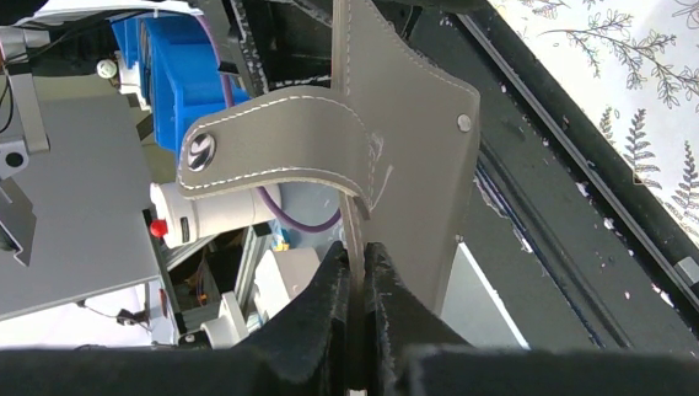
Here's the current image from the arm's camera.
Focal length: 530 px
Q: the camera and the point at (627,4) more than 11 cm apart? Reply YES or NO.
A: YES
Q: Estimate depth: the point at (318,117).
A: approximately 12.0 cm
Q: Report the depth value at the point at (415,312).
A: approximately 9.3 cm
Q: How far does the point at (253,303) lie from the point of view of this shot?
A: approximately 97.5 cm
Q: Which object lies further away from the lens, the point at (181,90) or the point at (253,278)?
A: the point at (253,278)
